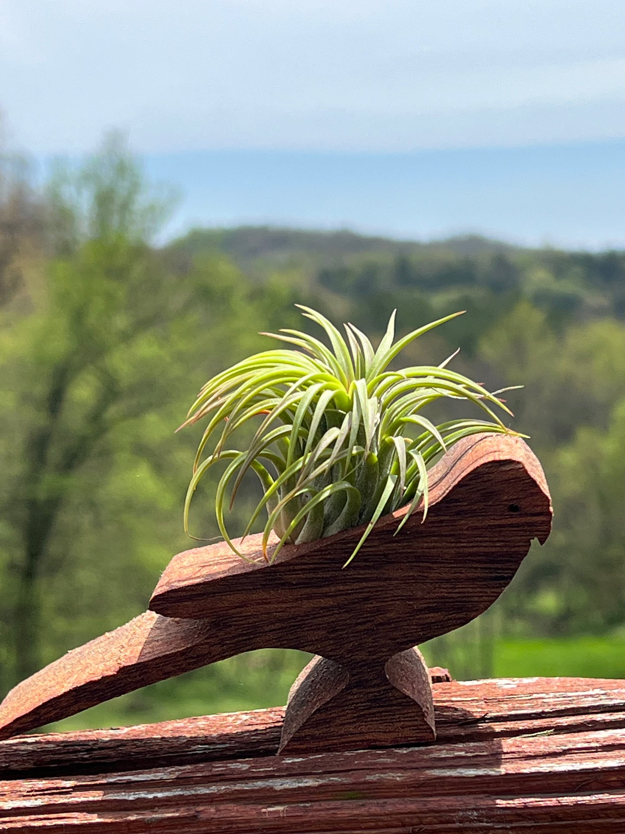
Operator: Does the width of the plant rosette near [330, 430] exceed 40mm? Return a boolean.
Robot: True
